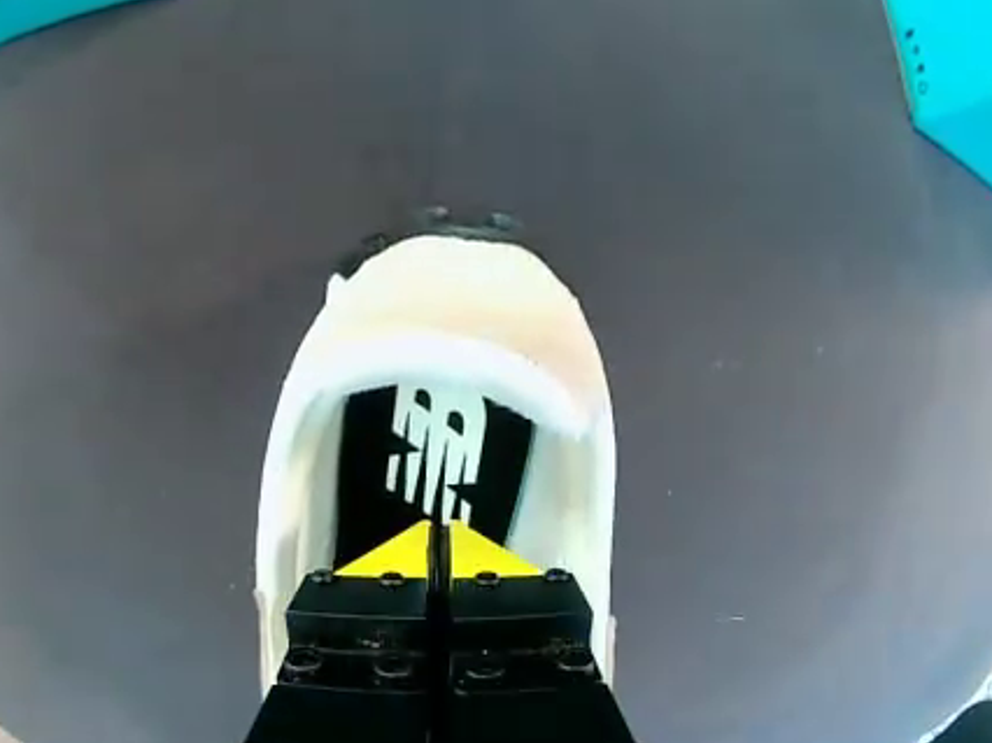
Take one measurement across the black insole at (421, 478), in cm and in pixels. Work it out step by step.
Physical size ≈ 5.5 cm
Opposite edges: (338, 474), (520, 483)
Size in pixels = √((520 − 338)² + (483 − 474)²) = 182 px
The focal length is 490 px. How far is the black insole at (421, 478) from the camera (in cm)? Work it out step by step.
Distance from the camera = focal length × physical size / size in pixels = 490 × 5.5 / 182 = 14.8 cm
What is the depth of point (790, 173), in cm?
17.8
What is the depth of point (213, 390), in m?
0.190
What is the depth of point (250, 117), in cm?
17.9
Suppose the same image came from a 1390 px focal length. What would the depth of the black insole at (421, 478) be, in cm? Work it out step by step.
Distance from the camera = focal length × physical size / size in pixels = 1390 × 5.5 / 182 = 42.0 cm
